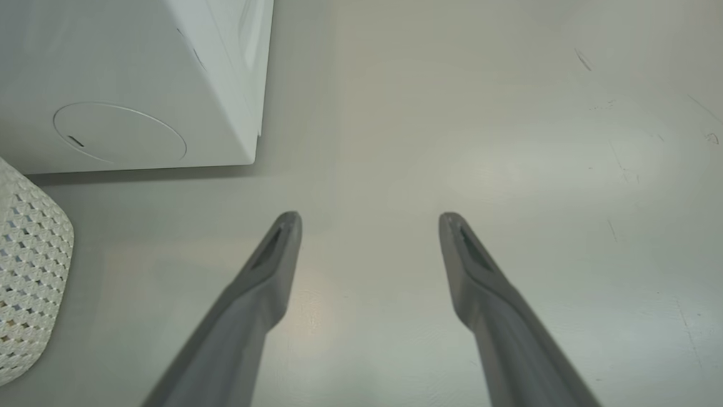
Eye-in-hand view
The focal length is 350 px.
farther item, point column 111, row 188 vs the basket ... Point column 111, row 188.
